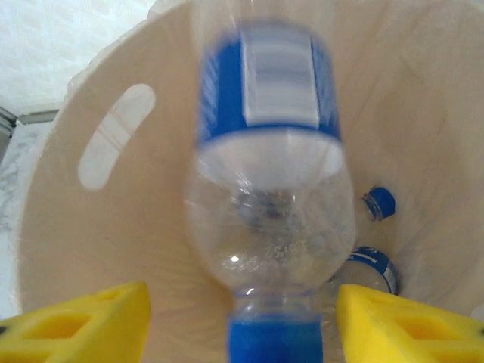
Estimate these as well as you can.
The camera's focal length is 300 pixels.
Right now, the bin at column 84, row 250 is 140 millimetres from the gripper tips.
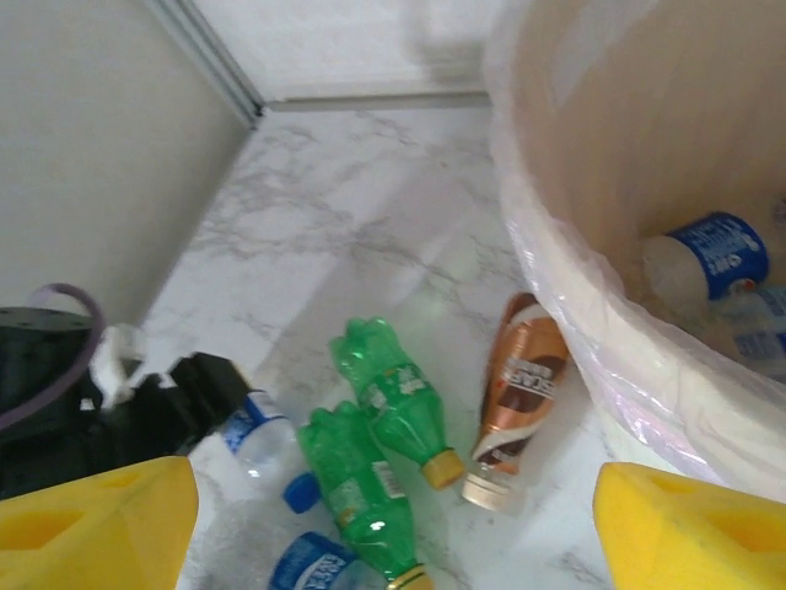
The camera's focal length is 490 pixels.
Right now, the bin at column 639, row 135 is 254 millimetres from the gripper tips.
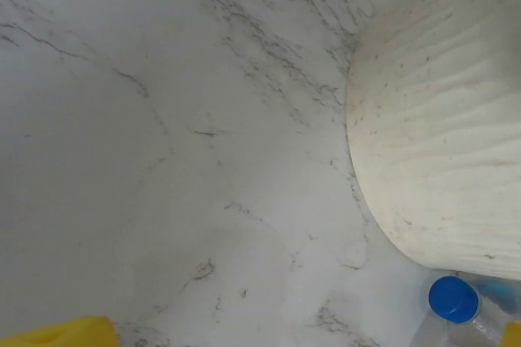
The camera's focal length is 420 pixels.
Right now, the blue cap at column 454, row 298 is 227 millimetres from the gripper tips.
